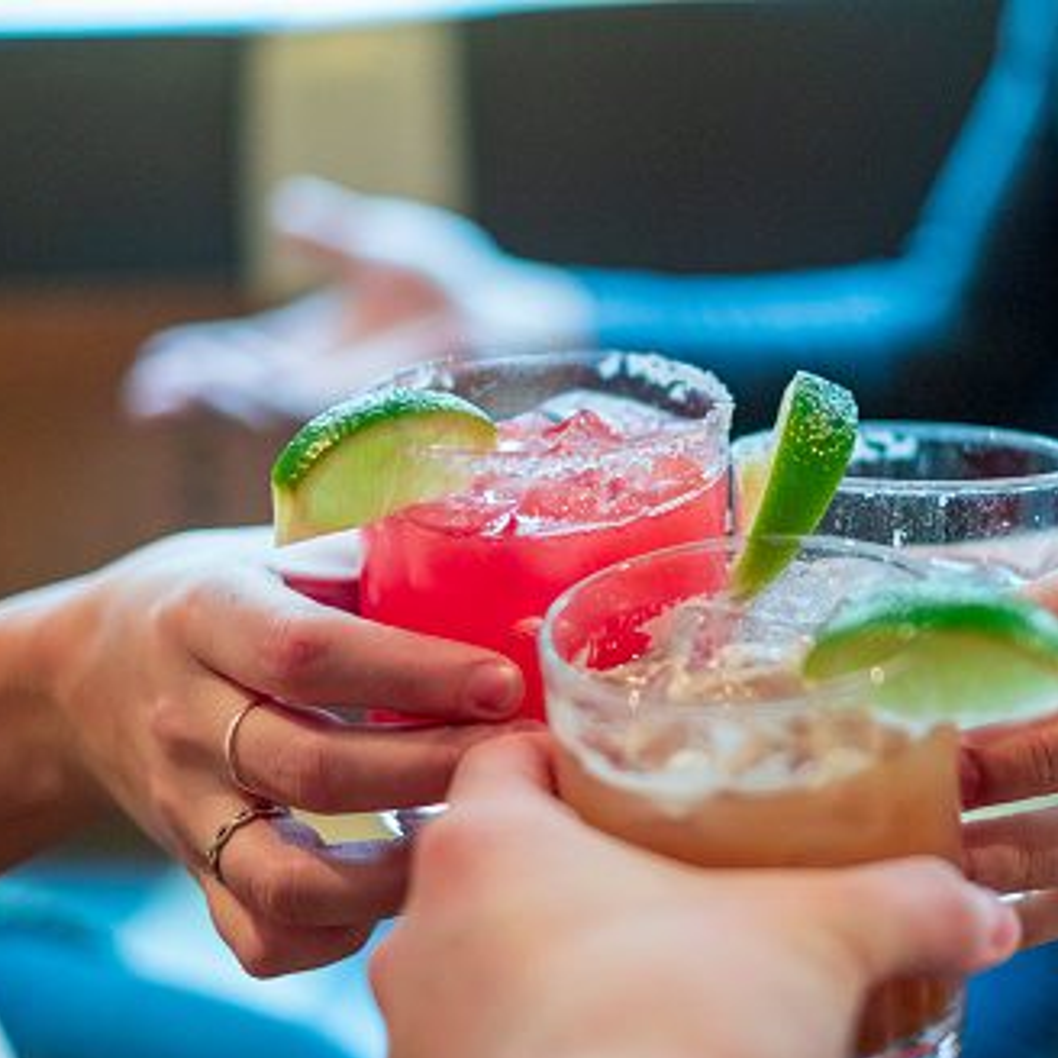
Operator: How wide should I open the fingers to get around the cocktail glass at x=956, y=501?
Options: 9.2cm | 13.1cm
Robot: 9.2cm
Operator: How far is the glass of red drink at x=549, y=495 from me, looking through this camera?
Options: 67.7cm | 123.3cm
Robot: 67.7cm
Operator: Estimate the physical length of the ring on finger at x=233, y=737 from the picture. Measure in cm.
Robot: 2.0cm.
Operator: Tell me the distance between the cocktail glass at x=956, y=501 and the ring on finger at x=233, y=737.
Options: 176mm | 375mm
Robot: 176mm
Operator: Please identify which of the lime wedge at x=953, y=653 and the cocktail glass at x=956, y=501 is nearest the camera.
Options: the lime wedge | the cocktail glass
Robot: the lime wedge
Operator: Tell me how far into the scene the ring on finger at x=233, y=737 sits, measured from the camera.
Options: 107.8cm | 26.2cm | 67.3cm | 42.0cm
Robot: 67.3cm
